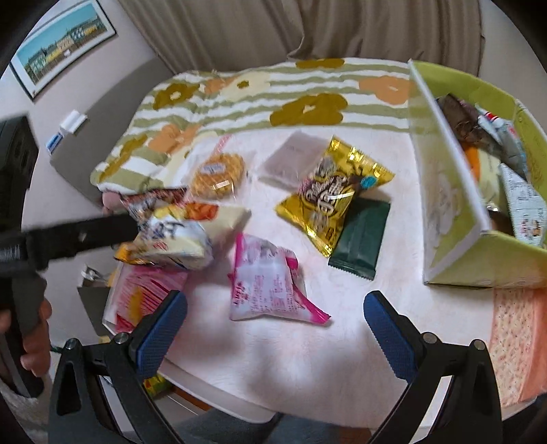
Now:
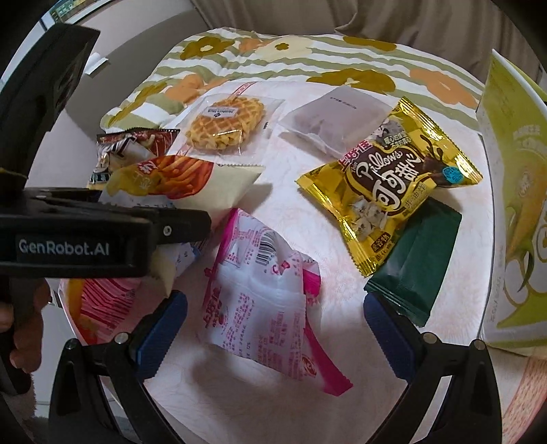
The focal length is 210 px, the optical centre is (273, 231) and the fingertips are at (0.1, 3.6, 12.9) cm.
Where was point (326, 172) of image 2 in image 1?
[290, 200]
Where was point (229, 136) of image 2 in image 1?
[225, 187]
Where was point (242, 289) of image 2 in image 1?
[255, 272]
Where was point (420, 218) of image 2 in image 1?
[356, 213]
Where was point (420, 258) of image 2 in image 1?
[360, 237]
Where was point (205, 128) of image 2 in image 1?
[206, 182]
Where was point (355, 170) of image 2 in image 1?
[305, 196]
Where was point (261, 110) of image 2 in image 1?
[241, 162]
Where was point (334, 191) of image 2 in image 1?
[297, 211]
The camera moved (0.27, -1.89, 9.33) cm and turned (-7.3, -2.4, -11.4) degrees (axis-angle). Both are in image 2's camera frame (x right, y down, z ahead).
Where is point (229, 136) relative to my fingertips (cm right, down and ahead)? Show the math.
Match in image 1: (225, 187)
Lens distortion: too large to triangulate
Depth ≈ 18.9 cm
Right of the camera ≈ -4.4 cm
Down from the camera ≈ -9.4 cm
Offset = (right, down, depth) - fingertips = (-4.4, -9.4, 18.9) - (0.1, 3.6, 12.9) = (-4.5, -13.0, 6.0) cm
Would closing now pinch that exact spot? no
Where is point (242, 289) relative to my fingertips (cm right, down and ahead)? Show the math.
Match in image 1: (255, 272)
Lens distortion: small
Corrected for the turn = (255, 272) rotated by (7.3, 2.4, 11.4) degrees = (259, 241)
Shift in y = 241 - 289 = -48 px
Pixels from centre = 241 - 231 = 10 px
Depth = (focal length * move down - pixels from centre * move ahead) / shift = (210 * (-1.89) - 10 * 9.33) / (-48) = (-396.9 - 93.3) / (-48) = -490.2 / (-48) = 10.2 cm
Right of the camera = (x - centre x) * depth / focal length = (242 - 273) * 10.2 / 210 = -1.5 cm
Down from the camera = (y - centre y) * depth / focal length = (289 - 231) * 10.2 / 210 = 2.8 cm
Offset = (right, down, depth) - fingertips = (-1.5, 2.8, 10.2) - (0.1, 3.6, 12.9) = (-1.6, -0.8, -2.7) cm
Would closing now pinch that exact spot? maybe
